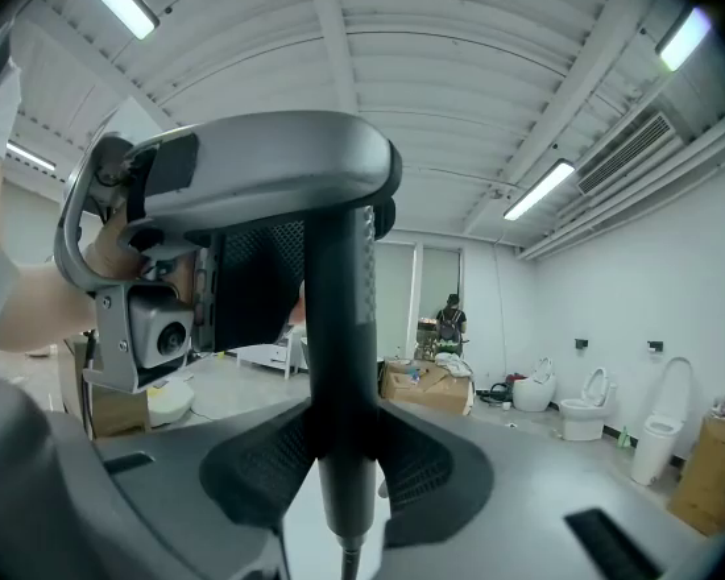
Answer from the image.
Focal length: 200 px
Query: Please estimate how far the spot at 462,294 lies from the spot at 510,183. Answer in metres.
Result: 2.212
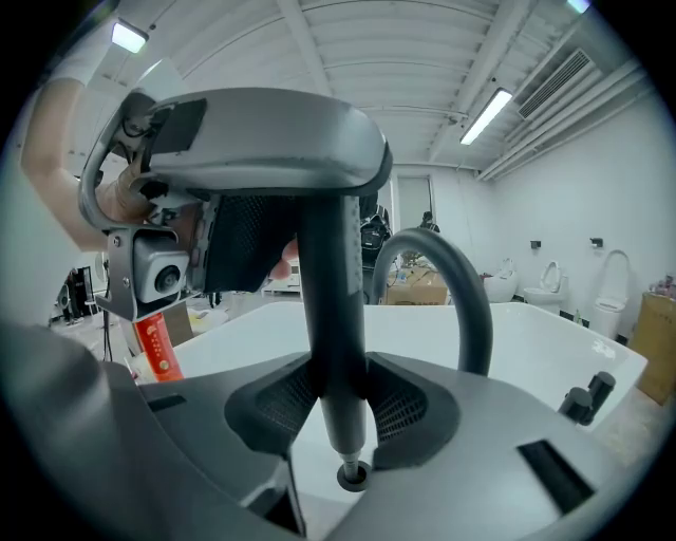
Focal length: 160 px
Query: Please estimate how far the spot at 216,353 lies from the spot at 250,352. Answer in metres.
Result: 0.130
